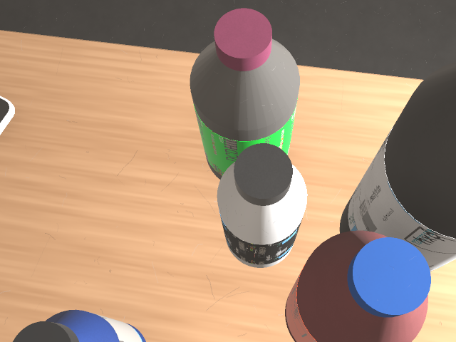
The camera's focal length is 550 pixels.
1. How far away does pixel 332,202 sit from the point where this was shot?
I'd estimate 419 mm.
2. Say the depth of the bottle located at 244,89.
The camera is 300 mm from the bottle located at 244,89.
3. Less than 500 mm from the camera: is that where pixel 287,197 is?
Yes.
4. i need the depth for pixel 404,249
It's roughly 215 mm from the lens.
5. In this image, which is closer: pixel 264,137 or pixel 3,201?
It's pixel 264,137.
6. If you stretched a string from pixel 53,309 straight to the bottle located at 244,89, how long would it be?
Roughly 225 mm.
7. Relative to the camera, is pixel 53,309 nearer than pixel 311,308?
No.
8. What is the true 3D distance from pixel 332,202 to pixel 287,197?
roughly 134 mm
